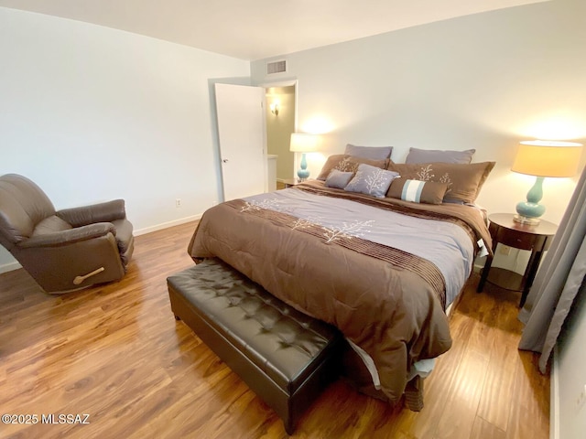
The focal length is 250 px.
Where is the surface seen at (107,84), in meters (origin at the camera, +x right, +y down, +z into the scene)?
(-2.04, -1.49, 2.76)

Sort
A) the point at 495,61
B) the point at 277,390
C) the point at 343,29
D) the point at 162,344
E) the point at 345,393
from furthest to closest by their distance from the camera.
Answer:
the point at 343,29 → the point at 495,61 → the point at 162,344 → the point at 345,393 → the point at 277,390

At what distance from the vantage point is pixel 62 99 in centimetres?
253

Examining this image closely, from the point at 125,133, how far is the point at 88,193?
0.82 metres

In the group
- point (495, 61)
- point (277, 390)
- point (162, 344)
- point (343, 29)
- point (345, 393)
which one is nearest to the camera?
point (277, 390)

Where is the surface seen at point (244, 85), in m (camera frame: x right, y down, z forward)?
(-0.78, -2.14, 3.99)

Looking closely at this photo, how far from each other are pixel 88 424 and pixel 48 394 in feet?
1.17

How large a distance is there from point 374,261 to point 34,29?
3531 mm

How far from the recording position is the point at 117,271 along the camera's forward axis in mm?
2242

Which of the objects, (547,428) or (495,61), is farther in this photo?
(495,61)

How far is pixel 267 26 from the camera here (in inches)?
103

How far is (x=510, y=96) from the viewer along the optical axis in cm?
220

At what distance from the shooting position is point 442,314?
1172mm

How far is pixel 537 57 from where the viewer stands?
204cm

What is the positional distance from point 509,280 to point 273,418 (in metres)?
2.30

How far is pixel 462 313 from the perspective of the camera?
6.58 ft

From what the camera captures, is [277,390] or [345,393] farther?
[345,393]

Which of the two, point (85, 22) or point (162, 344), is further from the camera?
point (85, 22)

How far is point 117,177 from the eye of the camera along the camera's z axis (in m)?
3.04

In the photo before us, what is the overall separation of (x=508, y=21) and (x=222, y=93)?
322cm

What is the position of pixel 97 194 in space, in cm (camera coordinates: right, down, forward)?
(-228, -29, 293)

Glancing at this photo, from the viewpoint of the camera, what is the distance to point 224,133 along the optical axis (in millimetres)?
3812

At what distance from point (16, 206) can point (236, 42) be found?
2.80 metres
